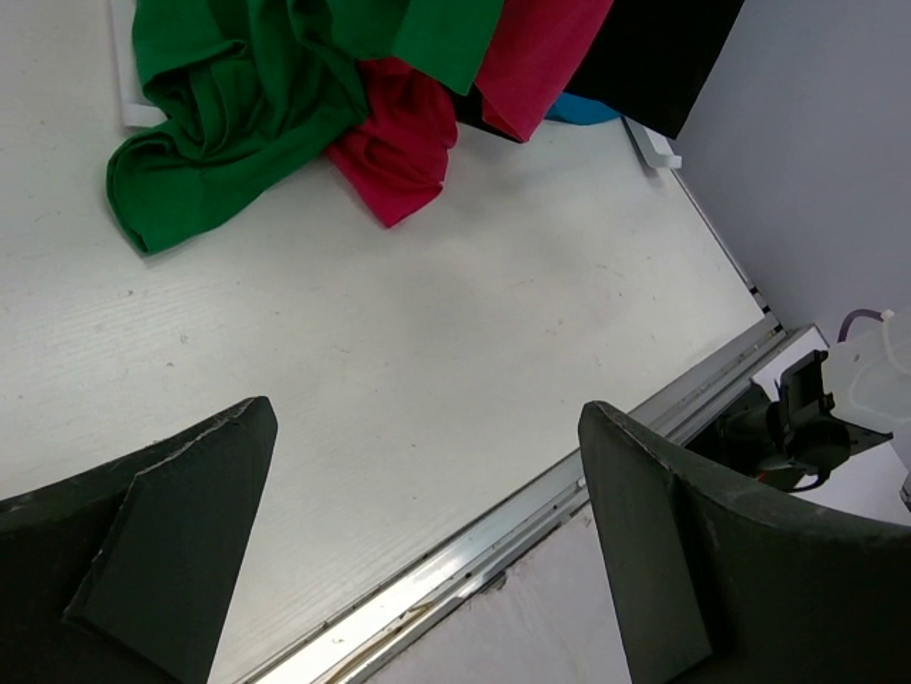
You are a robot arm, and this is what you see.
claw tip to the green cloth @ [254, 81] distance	15 inches
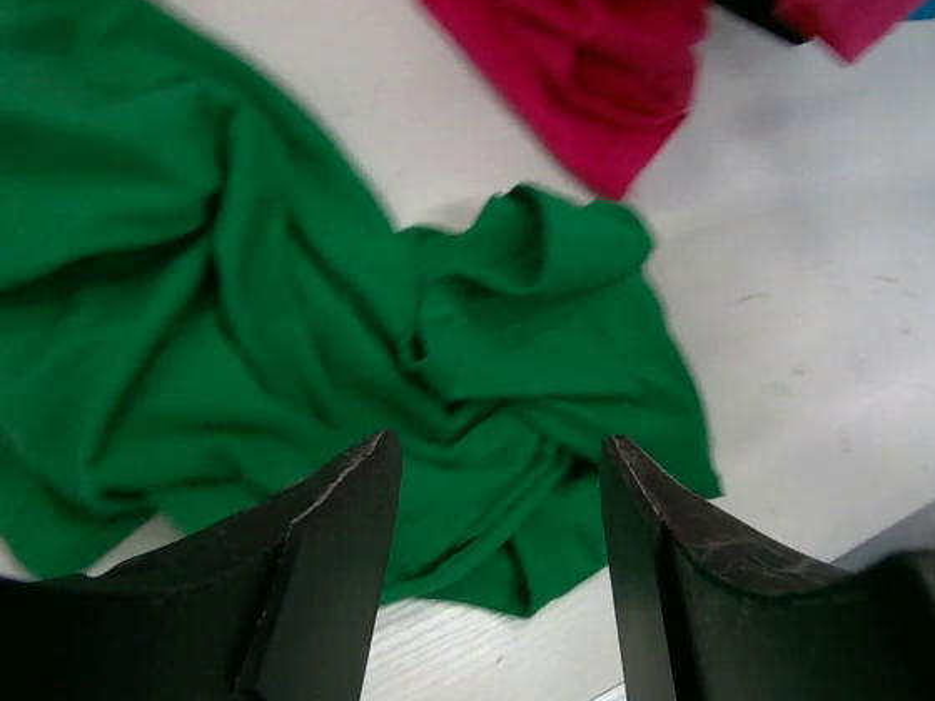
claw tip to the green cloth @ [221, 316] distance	5 inches
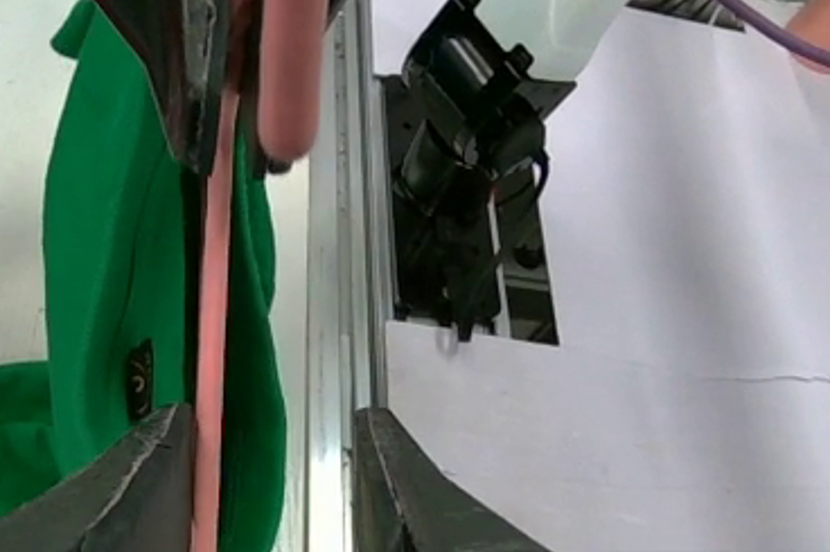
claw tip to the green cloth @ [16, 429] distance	13 inches
